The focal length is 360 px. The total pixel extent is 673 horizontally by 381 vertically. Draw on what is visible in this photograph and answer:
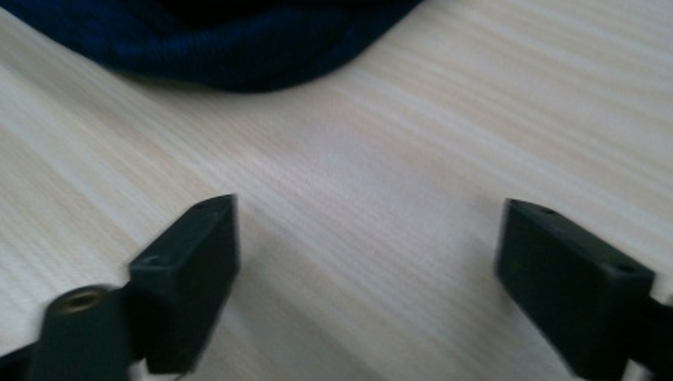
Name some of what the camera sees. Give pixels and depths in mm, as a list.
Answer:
- hat (232,35): 130 mm

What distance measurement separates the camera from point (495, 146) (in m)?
0.129

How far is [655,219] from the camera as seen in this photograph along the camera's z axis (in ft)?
0.385

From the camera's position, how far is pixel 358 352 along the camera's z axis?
0.328ft

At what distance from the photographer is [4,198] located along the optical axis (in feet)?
0.385

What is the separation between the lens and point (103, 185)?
0.395 ft

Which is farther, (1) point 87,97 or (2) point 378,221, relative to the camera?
(1) point 87,97

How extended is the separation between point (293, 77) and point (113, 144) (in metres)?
0.071

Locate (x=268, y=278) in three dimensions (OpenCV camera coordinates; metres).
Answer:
(-0.021, 0.027, 0.108)

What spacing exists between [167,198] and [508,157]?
11.9 cm

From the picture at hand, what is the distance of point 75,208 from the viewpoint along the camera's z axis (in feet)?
0.383

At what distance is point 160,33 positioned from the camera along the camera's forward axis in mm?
134

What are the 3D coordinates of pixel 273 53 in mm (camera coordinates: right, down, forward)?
(-24, -53, 136)

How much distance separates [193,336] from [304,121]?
8.7cm

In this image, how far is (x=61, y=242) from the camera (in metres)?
0.111

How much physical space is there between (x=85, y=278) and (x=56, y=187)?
3.7 cm

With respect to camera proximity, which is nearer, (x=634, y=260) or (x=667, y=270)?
(x=634, y=260)
